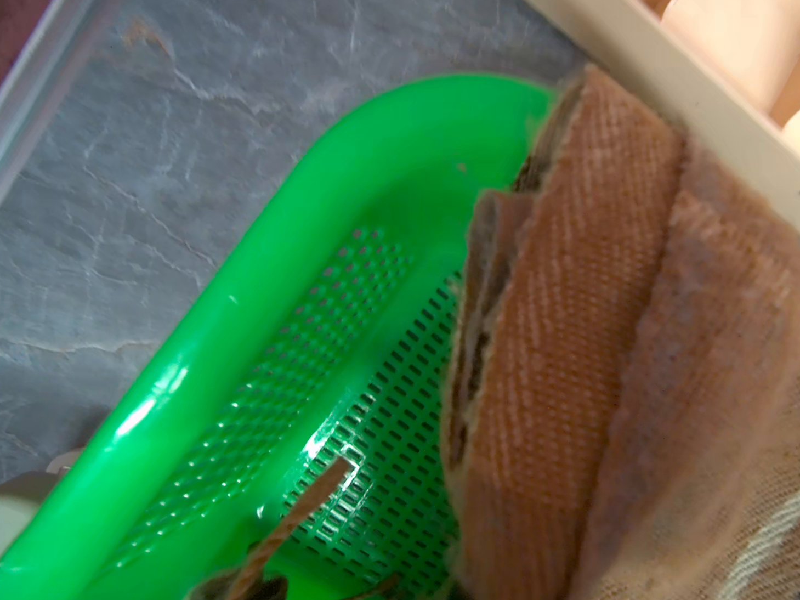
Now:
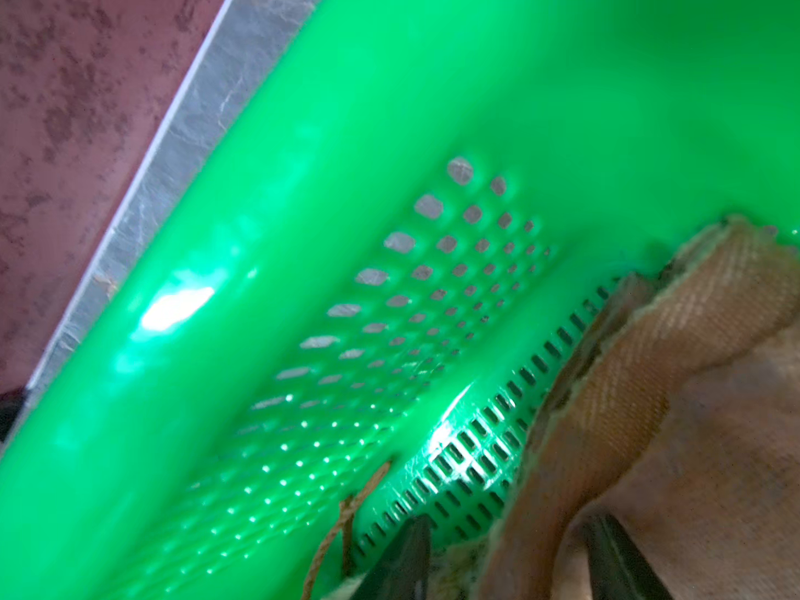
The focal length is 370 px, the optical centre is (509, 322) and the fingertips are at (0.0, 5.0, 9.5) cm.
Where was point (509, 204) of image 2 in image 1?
[381, 240]
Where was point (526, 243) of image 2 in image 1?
[392, 258]
